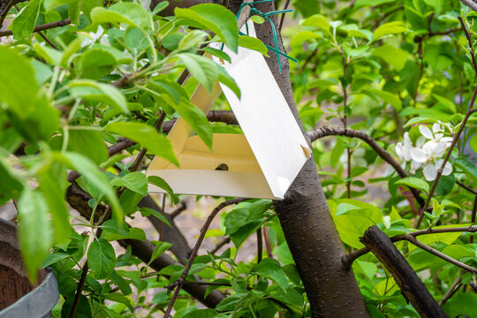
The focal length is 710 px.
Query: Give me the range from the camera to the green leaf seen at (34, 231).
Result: 21.2 inches.
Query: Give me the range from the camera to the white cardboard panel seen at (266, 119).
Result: 34.5 inches.
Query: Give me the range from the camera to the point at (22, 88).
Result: 22.0 inches.
